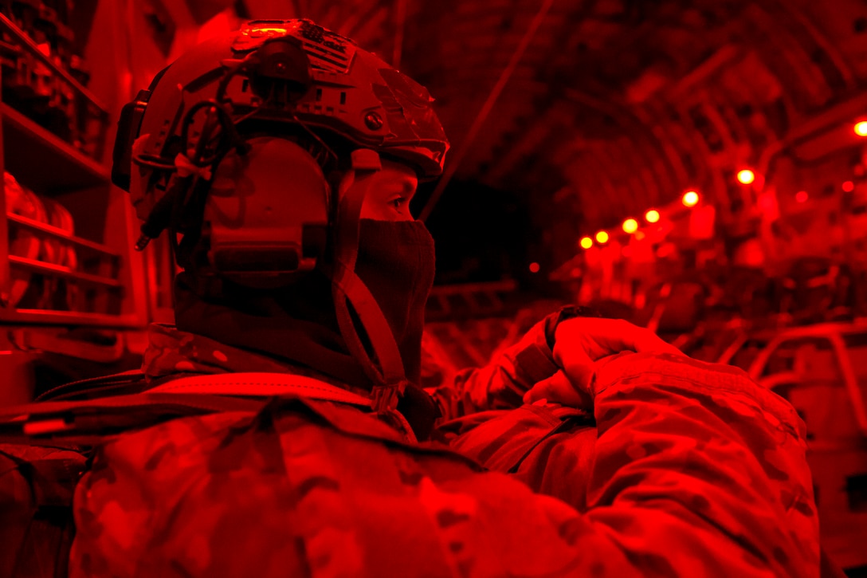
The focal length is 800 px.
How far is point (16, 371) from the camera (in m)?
0.829
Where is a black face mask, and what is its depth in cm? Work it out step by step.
Pixel: (399, 280)
Opposite edges: (388, 222), (417, 382)
Apparent size = √((417 - 388)² + (382 - 222)²) = 163 px
Real size ≈ 14.2 cm
Depth = focal length · real size / apparent size = 800 · 14.2 / 163 = 69.7 cm
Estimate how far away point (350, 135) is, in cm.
67.6
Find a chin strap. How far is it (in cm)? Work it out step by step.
Pixel: (361, 295)
Opposite edges: (353, 155), (382, 412)
Apparent size = √((382 - 353)² + (412 - 155)²) = 259 px
Real size ≈ 21.6 cm
Depth = focal length · real size / apparent size = 800 · 21.6 / 259 = 66.7 cm
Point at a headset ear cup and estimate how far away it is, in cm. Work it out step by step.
Pixel: (267, 214)
Opposite edges: (252, 285), (283, 138)
Apparent size = √((283 - 252)² + (285 - 138)²) = 150 px
Real size ≈ 12.0 cm
Depth = focal length · real size / apparent size = 800 · 12.0 / 150 = 64.0 cm
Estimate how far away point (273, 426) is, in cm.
54.3
